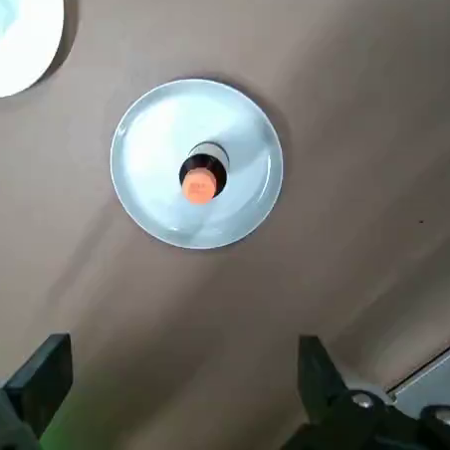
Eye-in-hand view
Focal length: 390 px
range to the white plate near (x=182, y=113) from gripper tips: 29.4 cm
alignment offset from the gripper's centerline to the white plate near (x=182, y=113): 2.3 cm left, 12.5 cm up
